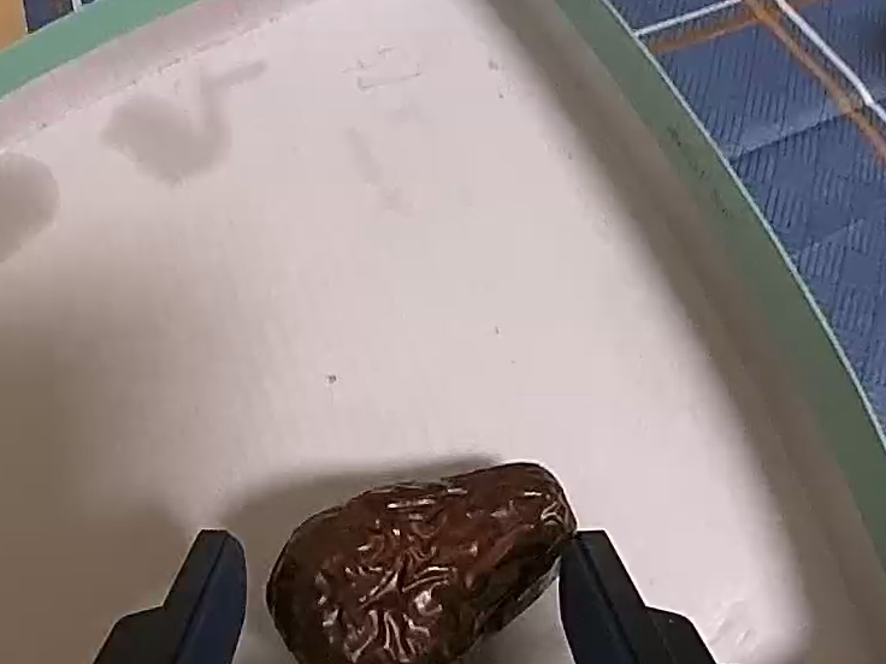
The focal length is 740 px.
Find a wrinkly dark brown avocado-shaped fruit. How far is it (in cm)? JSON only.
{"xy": [383, 593], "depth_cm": 11.3}
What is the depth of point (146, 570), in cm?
15.0
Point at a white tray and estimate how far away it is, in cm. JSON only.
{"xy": [355, 202], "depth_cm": 17.4}
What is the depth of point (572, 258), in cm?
16.1
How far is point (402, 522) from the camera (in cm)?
11.9
